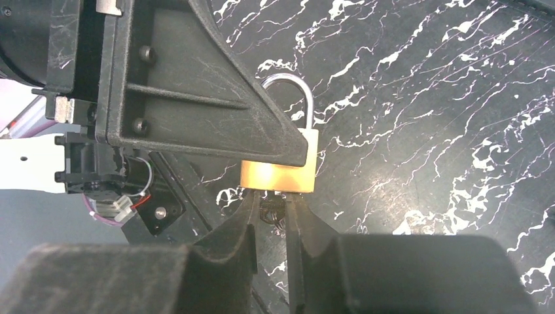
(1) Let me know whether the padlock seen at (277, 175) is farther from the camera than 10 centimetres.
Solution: yes
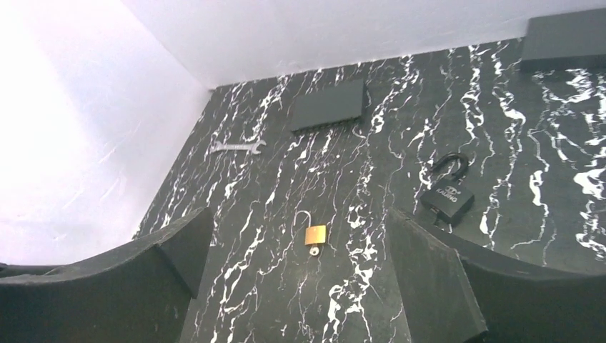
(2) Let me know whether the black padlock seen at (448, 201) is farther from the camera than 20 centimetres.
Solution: yes
